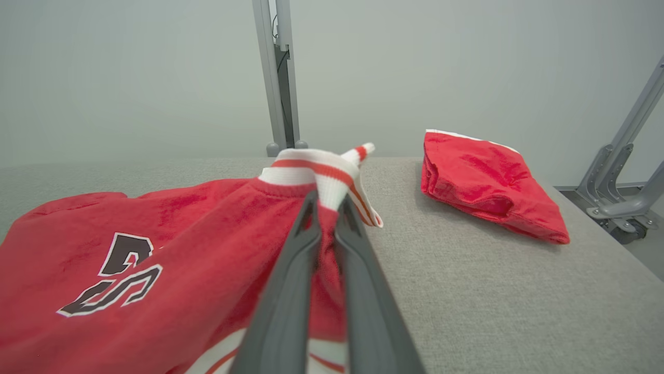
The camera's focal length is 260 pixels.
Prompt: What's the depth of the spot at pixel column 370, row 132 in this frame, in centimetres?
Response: Maybe 75.6 centimetres.

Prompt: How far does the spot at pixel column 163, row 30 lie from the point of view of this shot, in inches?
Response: That's 23.4 inches.

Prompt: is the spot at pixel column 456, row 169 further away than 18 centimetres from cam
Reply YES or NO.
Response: YES

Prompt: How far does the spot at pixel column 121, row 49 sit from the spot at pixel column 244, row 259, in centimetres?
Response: About 78.9 centimetres.

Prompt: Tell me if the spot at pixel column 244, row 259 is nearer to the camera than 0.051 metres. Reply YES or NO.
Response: NO

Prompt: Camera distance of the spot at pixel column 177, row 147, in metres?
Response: Maybe 0.770 metres.

